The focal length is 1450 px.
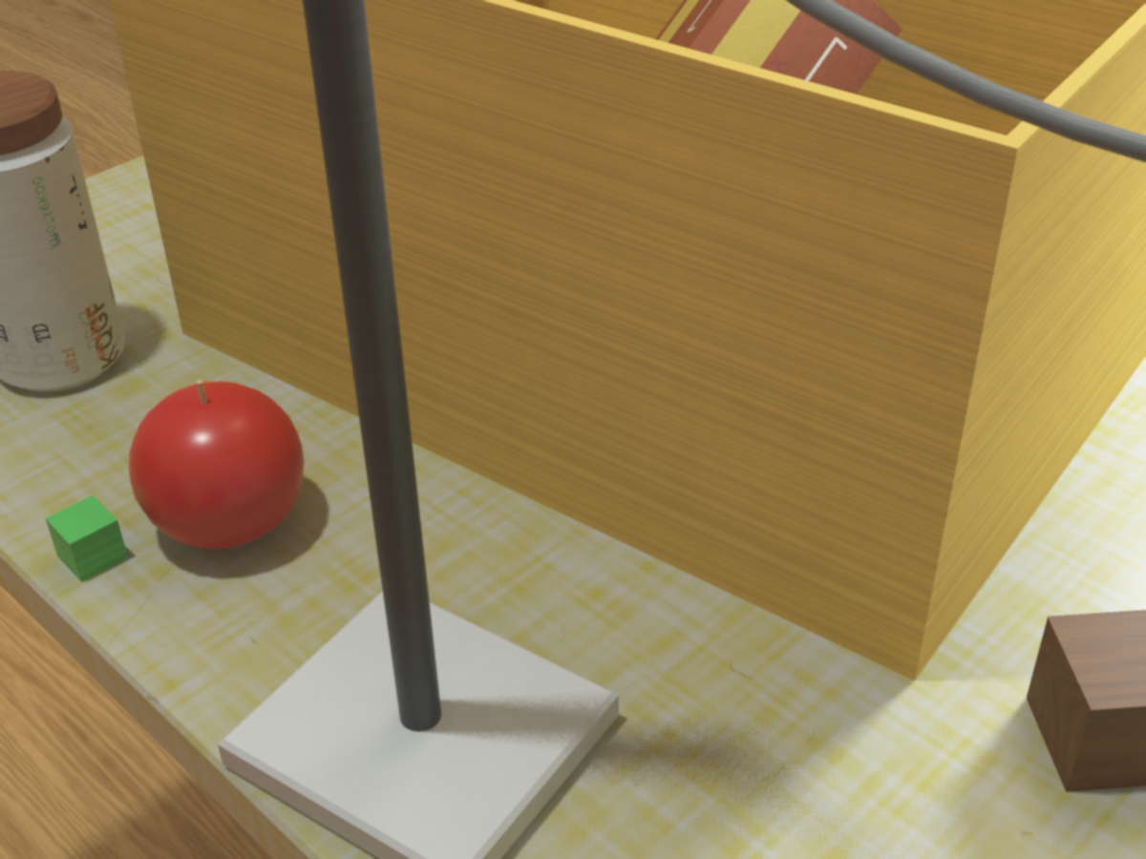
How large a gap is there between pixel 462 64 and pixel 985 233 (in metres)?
0.198

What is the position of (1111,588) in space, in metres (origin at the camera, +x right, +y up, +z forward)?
(0.214, -0.063, 0.579)

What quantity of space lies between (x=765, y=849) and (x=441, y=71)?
0.295 m

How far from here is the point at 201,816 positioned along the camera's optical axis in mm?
1229

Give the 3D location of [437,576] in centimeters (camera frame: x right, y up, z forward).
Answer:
(-5.5, -6.0, 59.0)

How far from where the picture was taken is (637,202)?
0.501m

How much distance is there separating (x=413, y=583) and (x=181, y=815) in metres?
0.861

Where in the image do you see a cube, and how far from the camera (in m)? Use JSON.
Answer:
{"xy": [87, 537], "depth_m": 0.582}

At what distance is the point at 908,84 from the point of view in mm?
748

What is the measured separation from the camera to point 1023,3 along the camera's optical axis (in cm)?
69.0

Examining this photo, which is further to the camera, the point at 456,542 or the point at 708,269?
the point at 456,542

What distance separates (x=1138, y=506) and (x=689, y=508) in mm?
201

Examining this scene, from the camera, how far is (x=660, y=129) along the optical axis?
47.8cm

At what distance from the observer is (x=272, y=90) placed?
1.928 feet

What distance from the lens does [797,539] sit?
540 millimetres

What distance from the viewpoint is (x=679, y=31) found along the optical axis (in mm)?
650

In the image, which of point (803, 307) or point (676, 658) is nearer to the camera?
point (803, 307)

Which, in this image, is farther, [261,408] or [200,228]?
[200,228]
